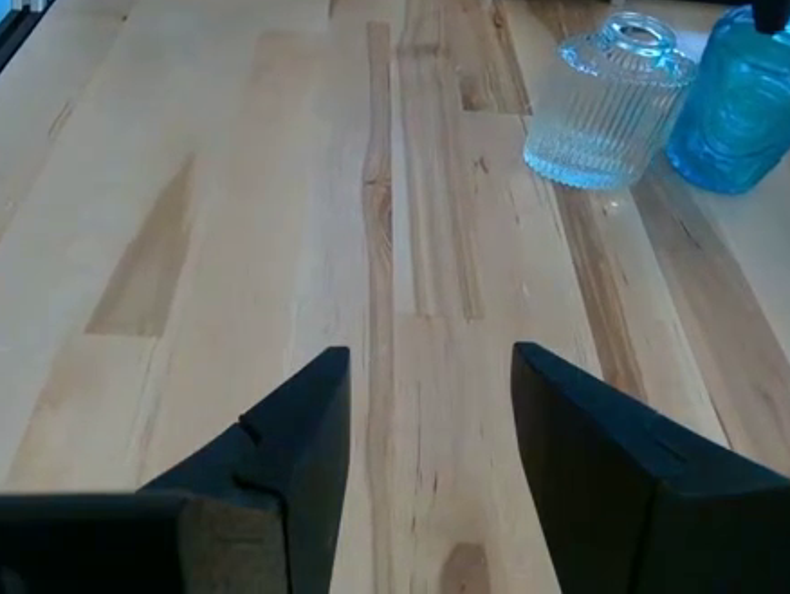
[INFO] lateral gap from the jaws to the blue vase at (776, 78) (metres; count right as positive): 0.179
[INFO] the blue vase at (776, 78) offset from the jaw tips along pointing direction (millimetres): 194
